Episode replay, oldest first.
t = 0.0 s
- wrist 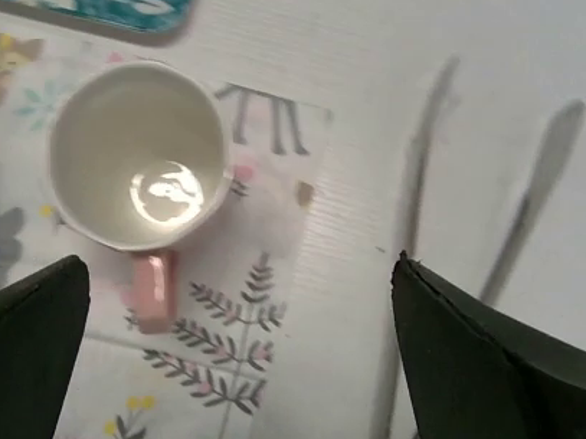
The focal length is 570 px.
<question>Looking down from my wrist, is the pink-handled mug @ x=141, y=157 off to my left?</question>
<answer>yep</answer>
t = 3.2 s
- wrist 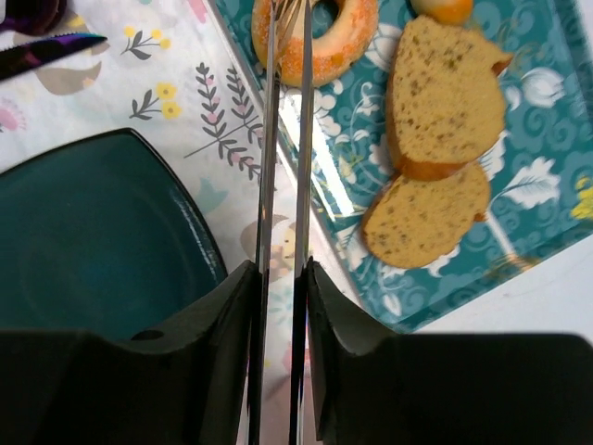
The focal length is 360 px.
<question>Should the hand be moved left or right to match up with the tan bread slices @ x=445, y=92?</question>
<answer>right</answer>
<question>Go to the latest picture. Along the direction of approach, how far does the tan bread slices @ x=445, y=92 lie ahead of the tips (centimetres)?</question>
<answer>16 centimetres</answer>
